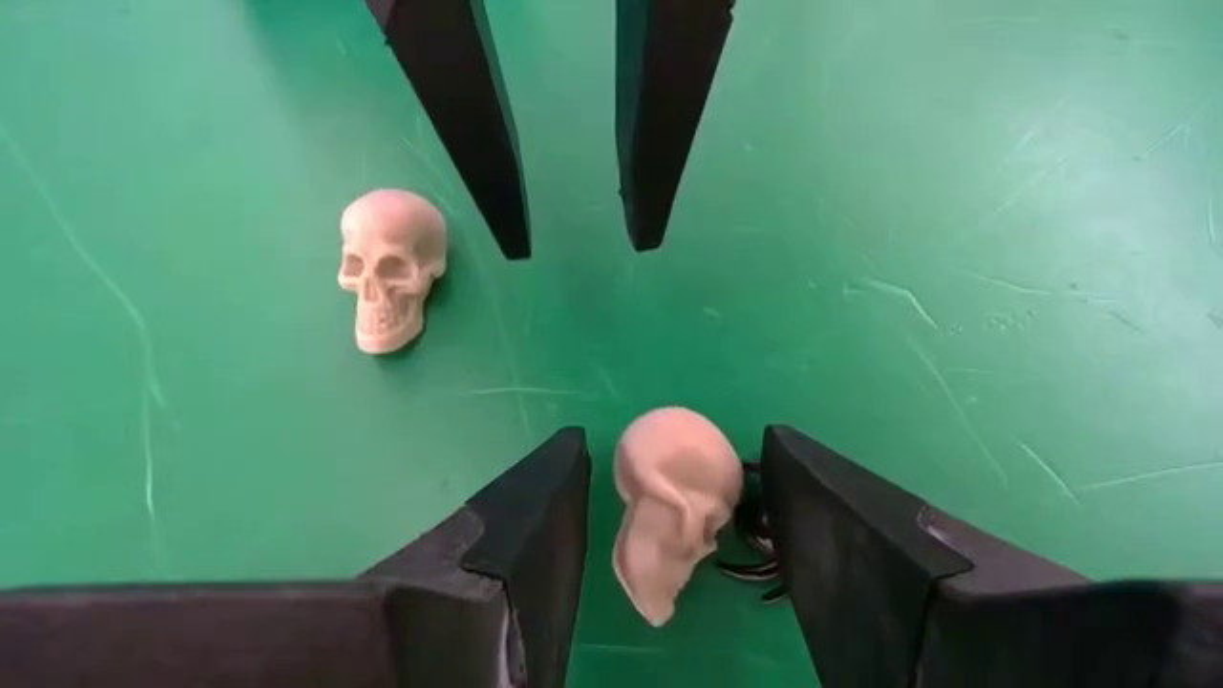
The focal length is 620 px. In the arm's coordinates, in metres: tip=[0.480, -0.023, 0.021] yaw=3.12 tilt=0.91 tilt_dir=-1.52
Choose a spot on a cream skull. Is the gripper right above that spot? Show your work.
Cream skull: pixel (671, 507)
Where the gripper would land: (674, 456)
Gap right in the image ≈ -0.001 m
Gap up in the image ≈ -0.009 m
Image right, in the arm's axes = (cos(yaw), sin(yaw)) = (cos(3.12), sin(3.12)) = (-1.000, 0.022)
Image up, in the arm's axes = (-sin(yaw), cos(yaw)) = (-0.022, -1.000)
Move = gap right × image right + gap up × image up = -0.001 × (-1.000, 0.022) + (-0.009) × (-0.022, -1.000) = (0.001, 0.009) m
Target = tip + move = (0.480, -0.023) + (0.001, 0.009) = (0.481, -0.014) m
Length of the move = √(0.001² + 0.009²) = 0.009 m
Lined up (within 0.02 m)? 0.009 < 0.02, so yes
